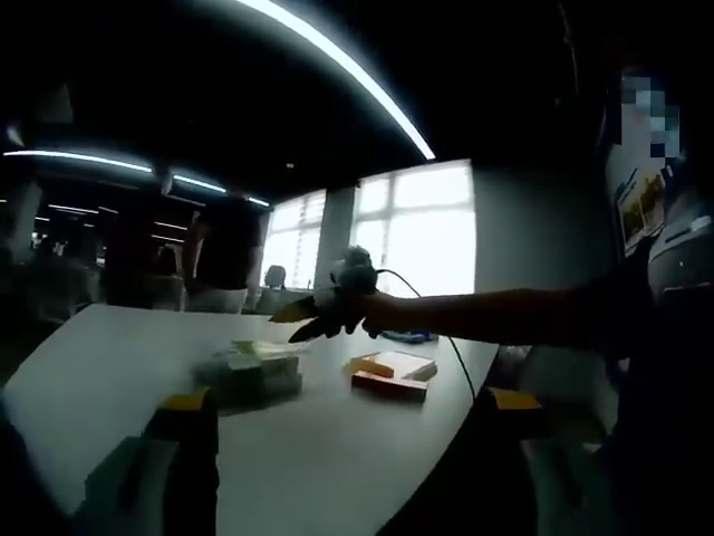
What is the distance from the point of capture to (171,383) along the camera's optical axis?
263 mm

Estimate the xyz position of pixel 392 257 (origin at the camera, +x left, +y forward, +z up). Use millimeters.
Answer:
(-497, 3021, 312)

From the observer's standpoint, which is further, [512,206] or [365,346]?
[512,206]

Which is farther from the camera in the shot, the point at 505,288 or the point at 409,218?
the point at 409,218

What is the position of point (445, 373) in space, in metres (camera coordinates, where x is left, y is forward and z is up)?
(-0.232, 0.532, -0.232)

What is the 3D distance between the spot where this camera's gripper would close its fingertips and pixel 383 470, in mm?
154

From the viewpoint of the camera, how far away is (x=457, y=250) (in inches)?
96.80

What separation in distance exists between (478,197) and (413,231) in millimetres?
934

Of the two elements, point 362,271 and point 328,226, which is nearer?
point 362,271

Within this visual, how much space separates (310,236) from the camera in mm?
3997

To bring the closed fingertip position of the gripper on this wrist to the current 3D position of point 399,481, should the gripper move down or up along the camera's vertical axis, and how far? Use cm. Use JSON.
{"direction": "down", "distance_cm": 14.0}

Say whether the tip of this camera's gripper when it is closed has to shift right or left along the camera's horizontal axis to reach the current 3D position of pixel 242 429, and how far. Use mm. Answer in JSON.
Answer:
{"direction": "left", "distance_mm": 129}

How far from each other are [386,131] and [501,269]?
2.183m

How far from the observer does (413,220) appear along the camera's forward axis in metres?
2.867

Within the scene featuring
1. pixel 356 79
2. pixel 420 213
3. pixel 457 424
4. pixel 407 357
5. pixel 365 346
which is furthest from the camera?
pixel 420 213

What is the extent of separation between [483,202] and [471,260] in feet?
2.272

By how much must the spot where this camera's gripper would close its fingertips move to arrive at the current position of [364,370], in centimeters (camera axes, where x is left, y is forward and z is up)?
(-2.5, 35.6, -13.9)

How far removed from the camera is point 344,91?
1.920 m

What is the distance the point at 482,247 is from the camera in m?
2.257

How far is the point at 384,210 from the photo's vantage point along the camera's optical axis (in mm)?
3173

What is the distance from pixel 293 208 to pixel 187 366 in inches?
176.44

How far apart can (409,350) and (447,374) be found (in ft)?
0.954

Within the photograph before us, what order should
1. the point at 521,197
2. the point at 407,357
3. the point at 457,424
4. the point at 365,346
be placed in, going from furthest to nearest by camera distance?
the point at 521,197 > the point at 365,346 > the point at 407,357 > the point at 457,424

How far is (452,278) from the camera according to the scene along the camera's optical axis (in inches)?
97.49

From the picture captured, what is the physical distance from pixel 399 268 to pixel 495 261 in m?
1.202

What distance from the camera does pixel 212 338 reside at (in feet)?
1.915

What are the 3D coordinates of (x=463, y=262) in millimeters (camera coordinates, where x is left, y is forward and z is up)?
(-1214, 2407, 205)
